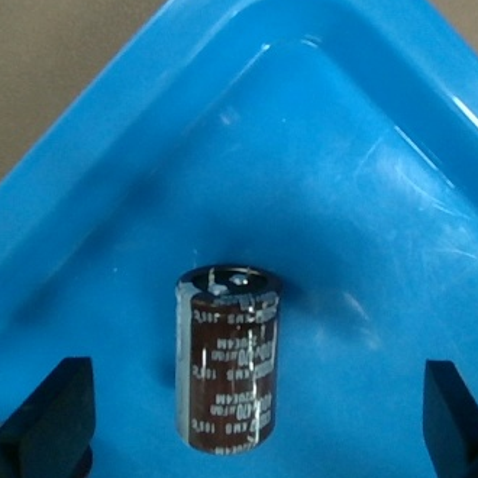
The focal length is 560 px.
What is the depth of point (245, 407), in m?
0.154
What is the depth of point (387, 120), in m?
0.168
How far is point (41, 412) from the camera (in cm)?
12.1
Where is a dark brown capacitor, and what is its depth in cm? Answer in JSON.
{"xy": [229, 368], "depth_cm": 15.0}
